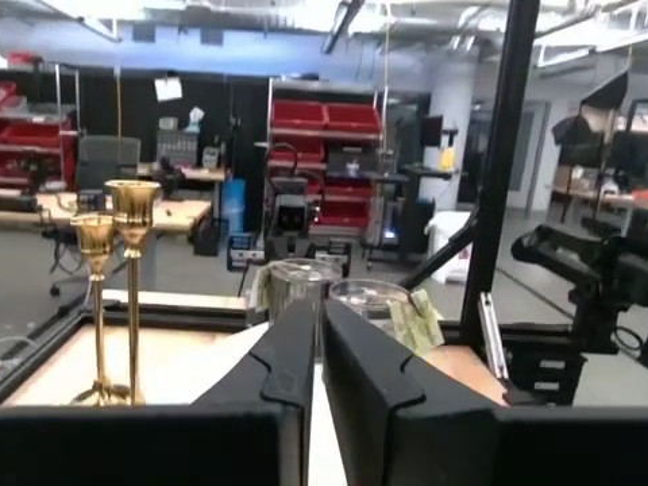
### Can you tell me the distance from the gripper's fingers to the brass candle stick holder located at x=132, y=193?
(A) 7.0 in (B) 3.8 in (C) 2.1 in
(A) 7.0 in

